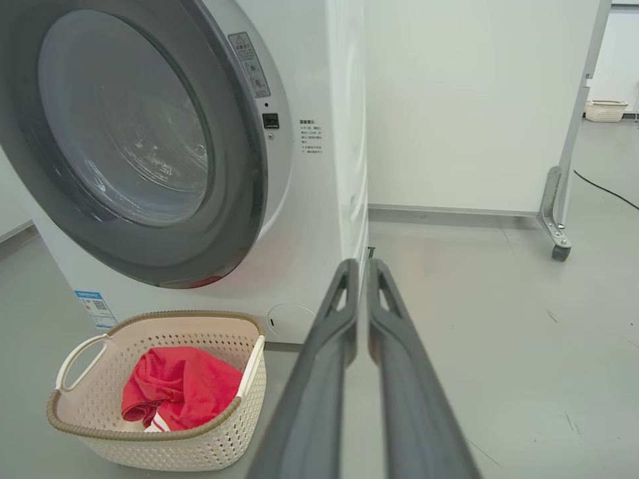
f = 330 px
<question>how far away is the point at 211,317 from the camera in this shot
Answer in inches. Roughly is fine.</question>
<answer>24 in</answer>
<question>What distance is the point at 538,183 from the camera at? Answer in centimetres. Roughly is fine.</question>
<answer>95 cm</answer>
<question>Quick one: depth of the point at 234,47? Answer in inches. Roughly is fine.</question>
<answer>17 in</answer>
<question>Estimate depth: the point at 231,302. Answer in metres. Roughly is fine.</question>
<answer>0.63 m</answer>
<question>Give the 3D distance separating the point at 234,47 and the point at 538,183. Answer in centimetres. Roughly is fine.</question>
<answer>93 cm</answer>
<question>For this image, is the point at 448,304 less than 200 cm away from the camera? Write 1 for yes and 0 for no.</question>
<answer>1</answer>
